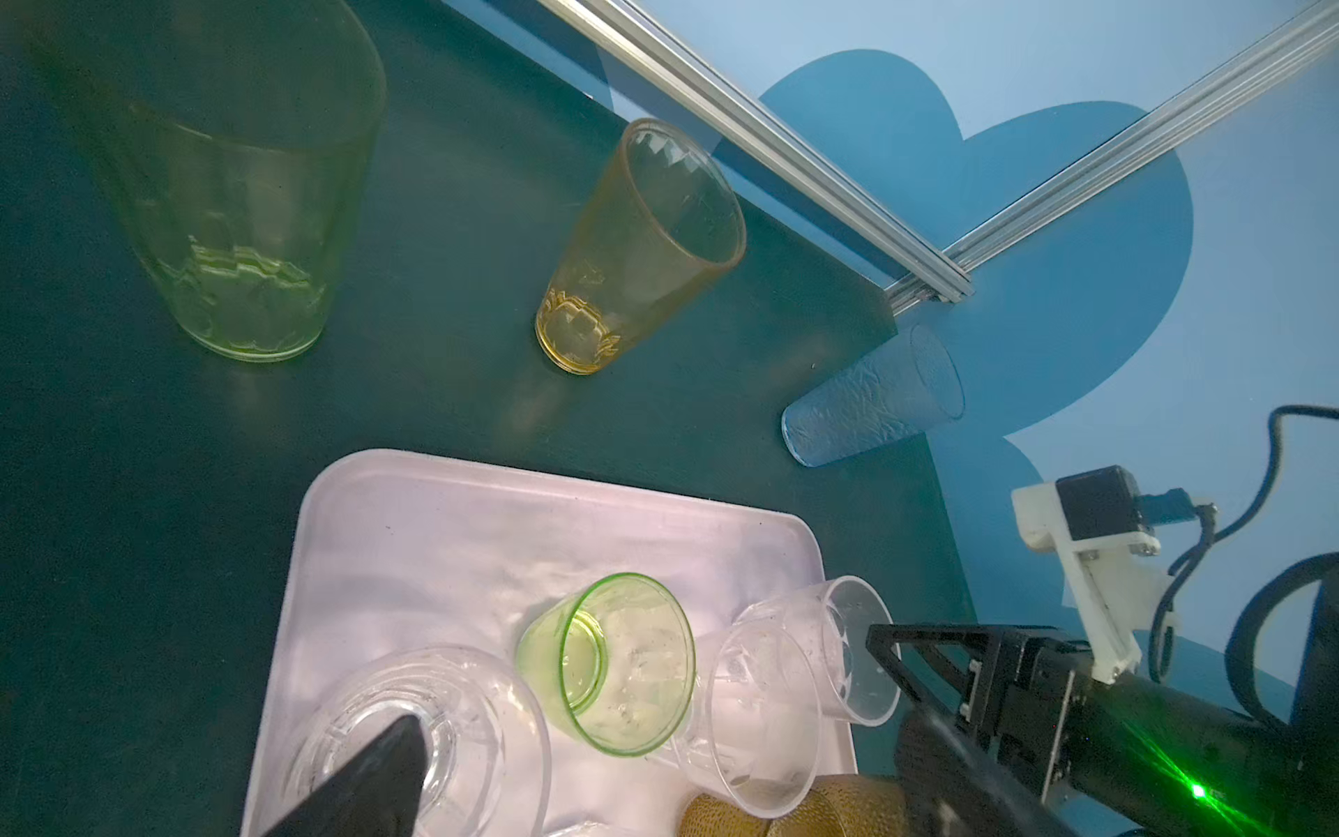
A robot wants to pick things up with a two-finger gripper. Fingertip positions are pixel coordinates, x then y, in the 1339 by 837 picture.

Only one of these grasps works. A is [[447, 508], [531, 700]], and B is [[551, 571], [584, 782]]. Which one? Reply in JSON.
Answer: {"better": "B", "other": "finger_hits_object"}

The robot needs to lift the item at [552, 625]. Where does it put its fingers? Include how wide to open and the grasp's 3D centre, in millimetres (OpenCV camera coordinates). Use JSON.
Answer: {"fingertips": [[536, 587], [612, 774]], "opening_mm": 88, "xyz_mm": [-42, 105, 221]}

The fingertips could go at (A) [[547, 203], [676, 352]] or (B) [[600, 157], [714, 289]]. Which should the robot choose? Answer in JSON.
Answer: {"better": "B", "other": "slips"}

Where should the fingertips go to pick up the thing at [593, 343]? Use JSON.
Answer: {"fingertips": [[597, 159], [712, 294]]}

